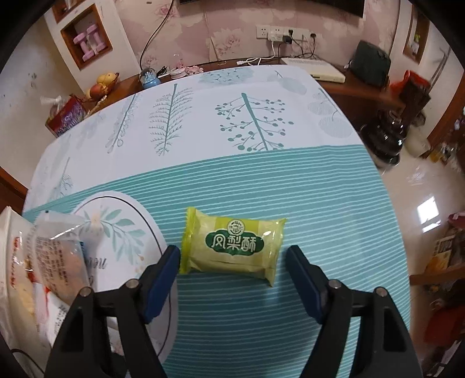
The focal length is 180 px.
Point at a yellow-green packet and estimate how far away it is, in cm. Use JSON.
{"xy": [226, 244], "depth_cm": 11.4}
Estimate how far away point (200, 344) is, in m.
0.100
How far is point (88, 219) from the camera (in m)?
0.153
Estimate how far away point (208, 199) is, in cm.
14.7
